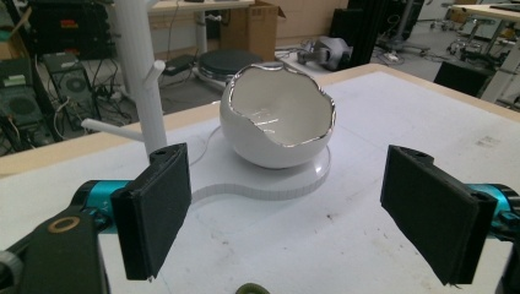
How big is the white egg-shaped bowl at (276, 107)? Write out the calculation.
True span: about 12.5 cm
Edges: (225, 92), (327, 143)
Apparent span = sqrt((327 - 225)^2 + (143 - 92)^2) = 114 px
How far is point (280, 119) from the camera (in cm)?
35.3
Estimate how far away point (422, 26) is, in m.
4.384
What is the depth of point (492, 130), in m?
0.477
